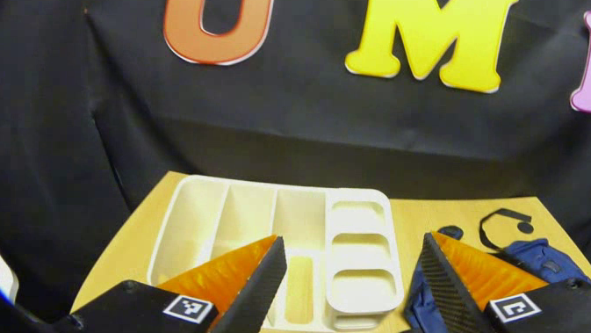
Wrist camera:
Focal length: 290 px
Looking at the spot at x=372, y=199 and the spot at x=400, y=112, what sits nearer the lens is the spot at x=372, y=199.
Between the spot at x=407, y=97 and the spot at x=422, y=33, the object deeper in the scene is the spot at x=407, y=97.
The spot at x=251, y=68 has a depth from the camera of 60 cm.
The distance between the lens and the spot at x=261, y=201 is 49 cm.
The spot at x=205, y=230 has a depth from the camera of 54 cm.
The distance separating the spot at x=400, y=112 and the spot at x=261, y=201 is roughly 38 cm.
